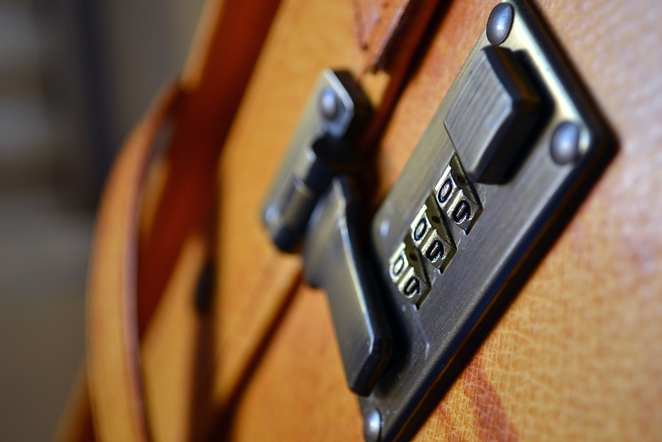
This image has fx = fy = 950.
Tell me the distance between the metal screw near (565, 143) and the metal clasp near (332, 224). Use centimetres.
approx 4.2 centimetres

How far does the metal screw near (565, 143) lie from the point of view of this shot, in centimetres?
It's about 8.8 centimetres away.

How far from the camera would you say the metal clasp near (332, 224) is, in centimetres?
Estimated at 12.3 centimetres.

